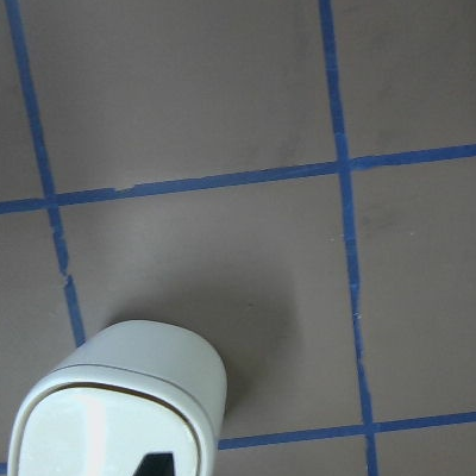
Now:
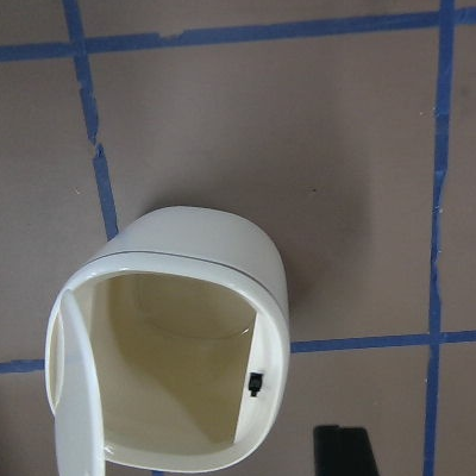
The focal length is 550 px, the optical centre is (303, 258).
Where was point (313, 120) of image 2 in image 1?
[244, 248]
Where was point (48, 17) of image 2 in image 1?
[27, 180]
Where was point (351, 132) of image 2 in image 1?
[276, 256]
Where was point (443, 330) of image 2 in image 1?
[375, 420]
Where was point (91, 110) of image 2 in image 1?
[62, 249]
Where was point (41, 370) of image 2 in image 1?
hidden
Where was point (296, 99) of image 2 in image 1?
[228, 232]
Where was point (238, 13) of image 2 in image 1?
[177, 170]
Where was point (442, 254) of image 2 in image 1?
[364, 353]
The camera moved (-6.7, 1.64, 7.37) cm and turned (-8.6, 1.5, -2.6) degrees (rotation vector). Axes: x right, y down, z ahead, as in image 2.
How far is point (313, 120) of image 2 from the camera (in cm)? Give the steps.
In image 1: (244, 248)
Lens distortion: small
Without the rotation = (244, 248) rotated by (8.6, -1.5, 2.6) degrees = (231, 161)
Shift in x = 231 - 313 = -82 px
Pixels from centre = 231 - 303 = -72 px
Depth = (focal length * move right - pixels from centre * move ahead) / shift = (550 * (-6.7) - (-72) * 7.37) / (-82) = (-3685 - (-530.64)) / (-82) = -3154.36 / (-82) = 38.5 cm
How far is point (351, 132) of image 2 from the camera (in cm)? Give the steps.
In image 1: (276, 256)
Lens distortion: small
Without the rotation = (276, 256) rotated by (8.6, -1.5, 2.6) degrees = (263, 171)
Shift in x = 263 - 351 = -88 px
Pixels from centre = 263 - 303 = -40 px
Depth = (focal length * move right - pixels from centre * move ahead) / shift = (550 * (-6.7) - (-40) * 7.37) / (-88) = (-3685 - (-294.8)) / (-88) = -3390.2 / (-88) = 38.5 cm
